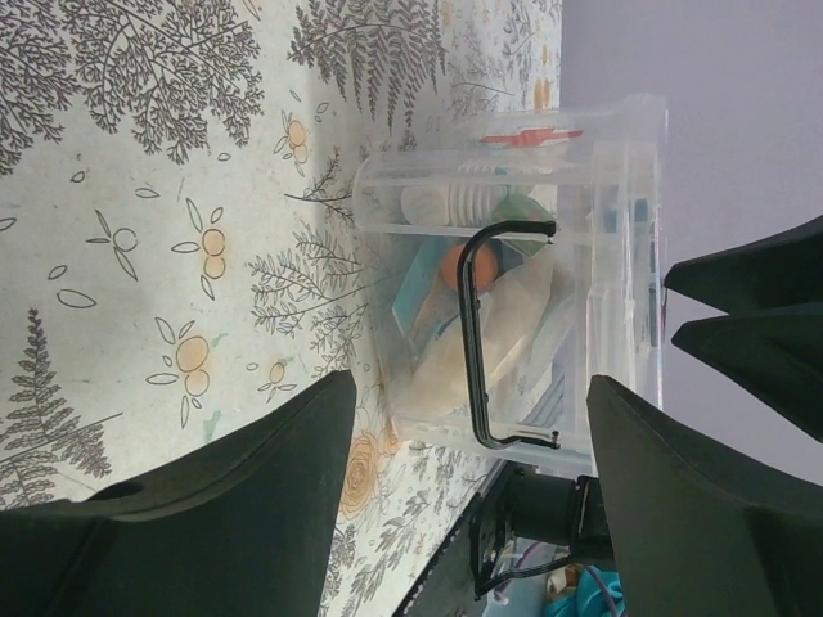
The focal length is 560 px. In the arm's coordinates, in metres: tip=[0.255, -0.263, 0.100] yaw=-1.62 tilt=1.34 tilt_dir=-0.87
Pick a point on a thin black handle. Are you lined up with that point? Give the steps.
Thin black handle: pixel (472, 337)
Spot straight below the gripper: (197, 359)
Gap right in the picture ≈ 0.082 m
Gap up in the picture ≈ -0.004 m
Picture right, in the arm's axes = (cos(yaw), sin(yaw)) = (cos(-1.62), sin(-1.62)) = (-0.049, -0.999)
Picture up, in the arm's axes = (-sin(yaw), cos(yaw)) = (0.999, -0.049)
Move = gap right · picture right + gap up · picture up = 0.082 · (-0.049, -0.999) + (-0.004) · (0.999, -0.049) = (-0.008, -0.082) m
Goal = tip + move = (0.255, -0.263) + (-0.008, -0.082) = (0.247, -0.345) m
Distance to move = √((-0.008)² + (-0.082)²) = 0.082 m
Lined up (within 0.02 m)? 0.082 ≥ 0.02, so no
